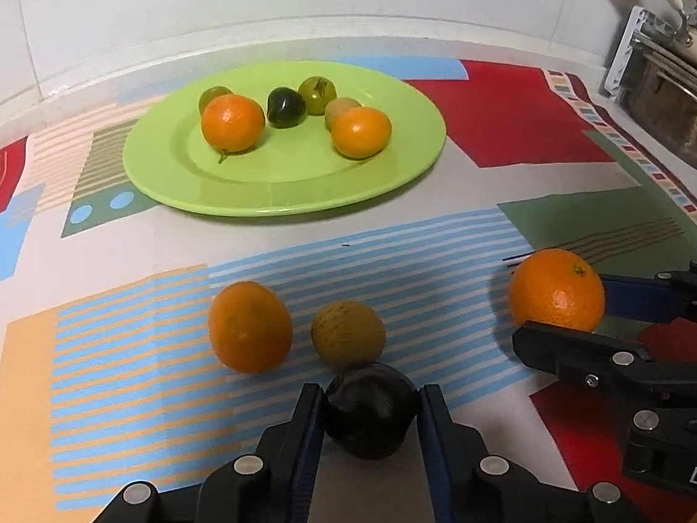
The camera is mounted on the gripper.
### To tow the steel pot @ 659,82 toward the nearer side edge of the picture, do you pull it left?
No

### Which side border of the image, left or right, has more space between it and the steel pot @ 659,82?
Left

